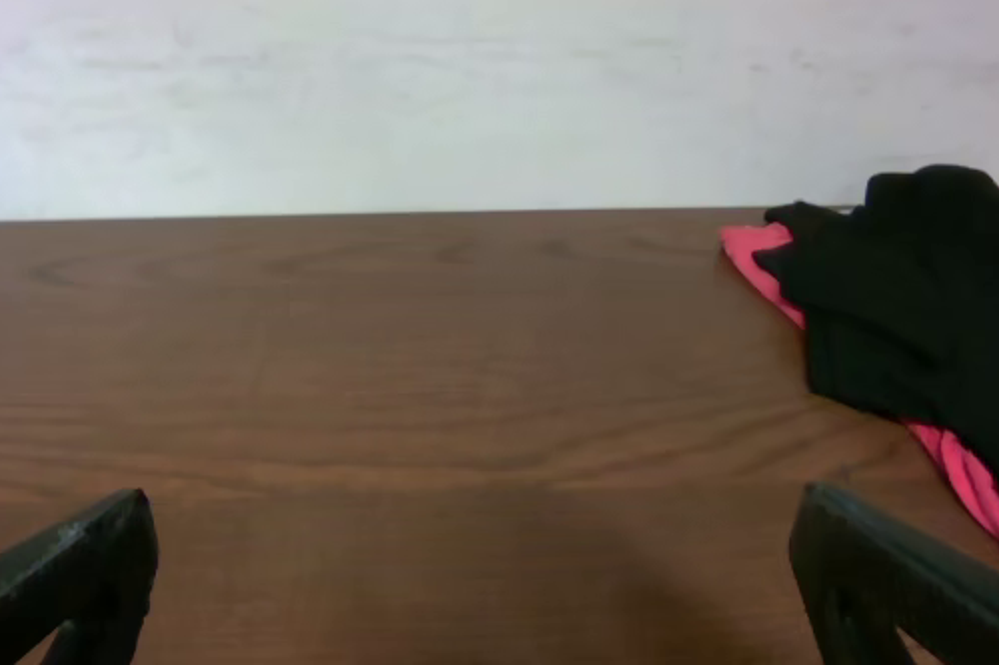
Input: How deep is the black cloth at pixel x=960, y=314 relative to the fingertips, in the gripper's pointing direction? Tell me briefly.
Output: 27.9 cm or so.
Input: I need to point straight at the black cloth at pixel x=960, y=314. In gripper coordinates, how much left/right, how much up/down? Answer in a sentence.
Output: The gripper should go 29.4 cm right and 9.6 cm down.
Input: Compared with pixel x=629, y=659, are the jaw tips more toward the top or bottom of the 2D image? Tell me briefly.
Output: The jaw tips are closer to the top edge than pixel x=629, y=659.
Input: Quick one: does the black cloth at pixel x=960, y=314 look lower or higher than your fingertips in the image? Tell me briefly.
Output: The black cloth at pixel x=960, y=314 is higher in the image.
